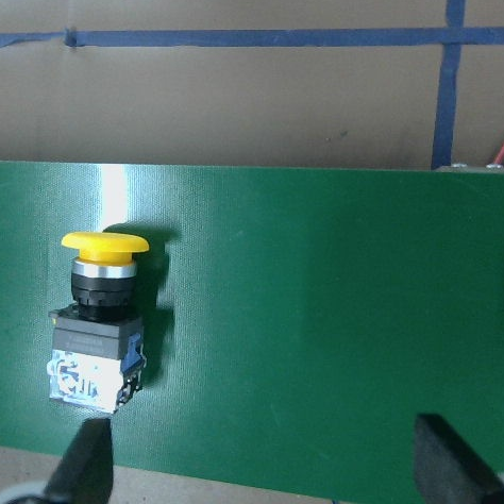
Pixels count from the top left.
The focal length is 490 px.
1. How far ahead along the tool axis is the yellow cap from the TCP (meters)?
0.074m.
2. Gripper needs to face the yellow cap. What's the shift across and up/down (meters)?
Left: 0.064m and up: 0.050m.
